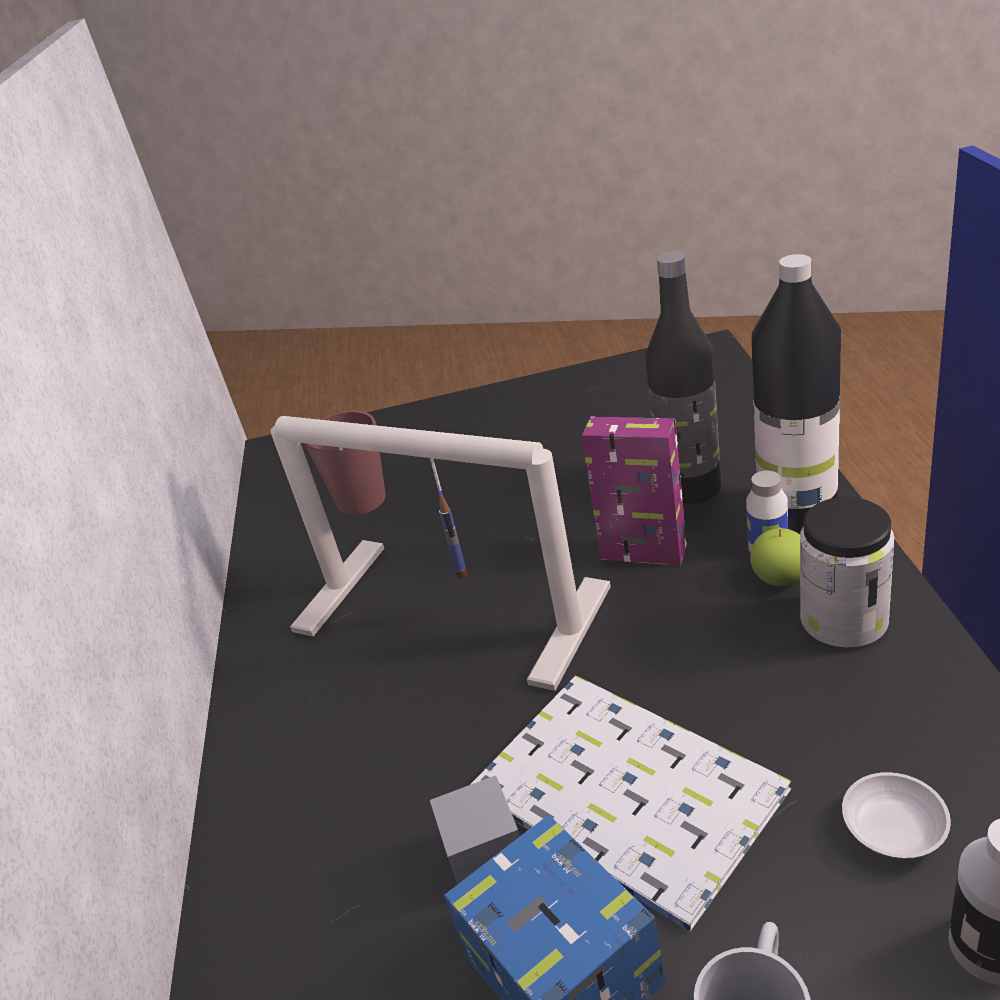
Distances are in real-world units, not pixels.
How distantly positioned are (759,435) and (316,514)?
0.49m

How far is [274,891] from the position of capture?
863 mm

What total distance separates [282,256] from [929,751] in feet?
11.13

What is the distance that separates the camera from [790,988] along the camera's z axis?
66.6 cm

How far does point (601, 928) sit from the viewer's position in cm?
68.7

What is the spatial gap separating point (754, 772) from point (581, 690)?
18.7cm

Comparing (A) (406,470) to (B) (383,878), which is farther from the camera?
(A) (406,470)

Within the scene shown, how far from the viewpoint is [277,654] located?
1113 millimetres

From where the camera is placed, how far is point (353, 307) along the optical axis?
3.86 meters

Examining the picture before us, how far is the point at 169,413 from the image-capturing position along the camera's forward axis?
45.92 inches

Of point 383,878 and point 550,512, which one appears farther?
point 550,512

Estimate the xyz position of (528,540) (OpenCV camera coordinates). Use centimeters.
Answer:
(3.4, 4.9, 119.8)

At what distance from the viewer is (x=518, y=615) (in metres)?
1.09

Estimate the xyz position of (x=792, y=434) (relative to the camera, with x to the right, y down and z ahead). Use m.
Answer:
(0.305, -0.068, 1.038)

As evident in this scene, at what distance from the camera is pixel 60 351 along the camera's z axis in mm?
884

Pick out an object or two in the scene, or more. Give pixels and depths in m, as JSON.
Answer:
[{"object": "jar", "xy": [846, 571], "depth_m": 0.909}]

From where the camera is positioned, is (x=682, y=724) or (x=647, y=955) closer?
(x=647, y=955)

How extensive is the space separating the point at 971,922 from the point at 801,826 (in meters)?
0.16
